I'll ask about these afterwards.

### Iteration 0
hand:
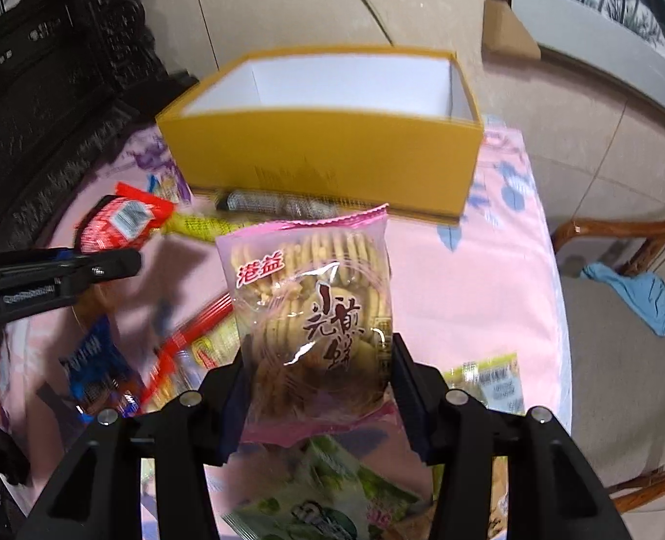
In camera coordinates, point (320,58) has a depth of thirty-seven centimetres.

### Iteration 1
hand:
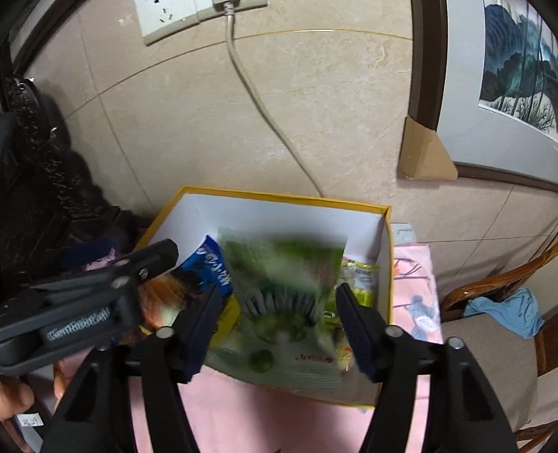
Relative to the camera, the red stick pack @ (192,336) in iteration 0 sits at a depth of twenty-three centimetres.
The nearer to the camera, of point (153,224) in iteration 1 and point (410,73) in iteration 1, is point (410,73) in iteration 1.
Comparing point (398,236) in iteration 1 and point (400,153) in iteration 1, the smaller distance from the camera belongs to point (400,153) in iteration 1.
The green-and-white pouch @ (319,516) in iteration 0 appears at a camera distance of fourteen centimetres.
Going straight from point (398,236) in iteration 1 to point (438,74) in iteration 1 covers twenty-nine centimetres.
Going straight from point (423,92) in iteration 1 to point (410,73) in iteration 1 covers four centimetres.
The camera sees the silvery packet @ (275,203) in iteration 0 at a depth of twenty-eight centimetres.
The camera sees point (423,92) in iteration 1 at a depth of nineteen centimetres.
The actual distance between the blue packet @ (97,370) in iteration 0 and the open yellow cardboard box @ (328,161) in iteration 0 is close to twenty-nine centimetres.
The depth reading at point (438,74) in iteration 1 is sixteen centimetres.
